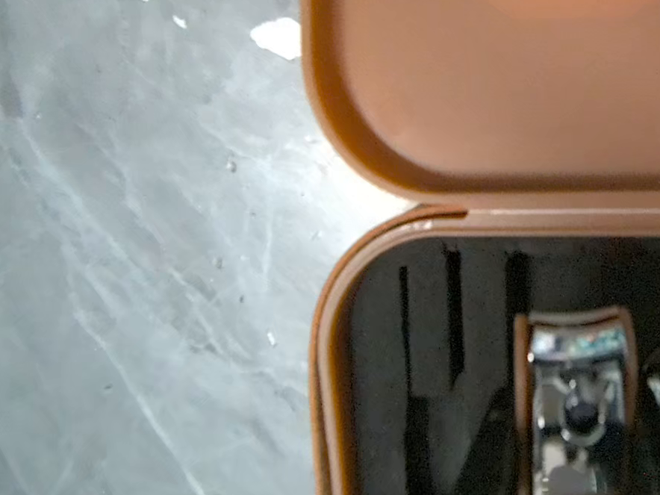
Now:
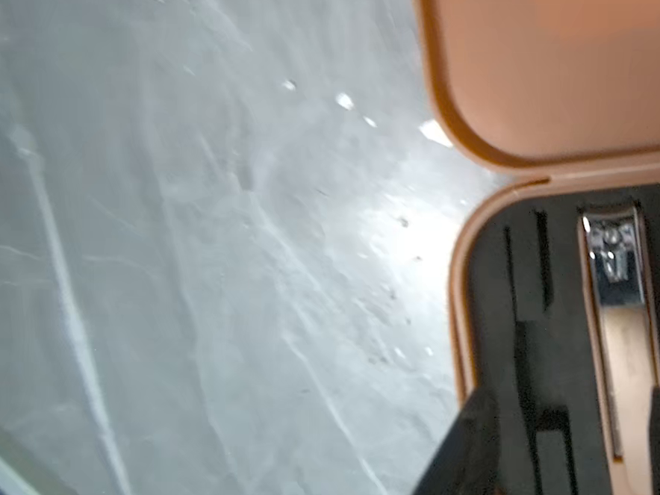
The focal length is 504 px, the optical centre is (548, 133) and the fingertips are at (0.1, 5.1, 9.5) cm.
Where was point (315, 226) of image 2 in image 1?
[111, 168]
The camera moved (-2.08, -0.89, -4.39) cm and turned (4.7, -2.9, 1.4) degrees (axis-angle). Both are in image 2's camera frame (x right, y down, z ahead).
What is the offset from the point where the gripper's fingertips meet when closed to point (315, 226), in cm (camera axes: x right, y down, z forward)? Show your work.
Match in image 1: (111, 168)
Lens distortion: small
Without the rotation = (111, 168) rotated by (-4.7, 2.9, -1.4) degrees = (151, 218)
Parallax in x = 151 - 315 = -164 px
Pixels from centre = 151 - 548 = -397 px
Depth = (focal length * move right - pixels from centre * move ahead) / parallax = (504 * (-2.08) - (-397) * (-4.39)) / (-164) = (-1048.32 - 1742.83) / (-164) = -2791.15 / (-164) = 17.0 cm
Right of the camera = (x - centre x) * depth / focal length = (315 - 548) * 17.0 / 504 = -7.9 cm
Down from the camera = (y - centre y) * depth / focal length = (226 - 133) * 17.0 / 504 = 3.1 cm
From the fingertips = (right, down, depth) - fingertips = (-7.9, 3.1, 17.0) - (0.1, 5.1, 9.5) = (-8.0, -2.0, 7.5) cm
Between the fingers? no
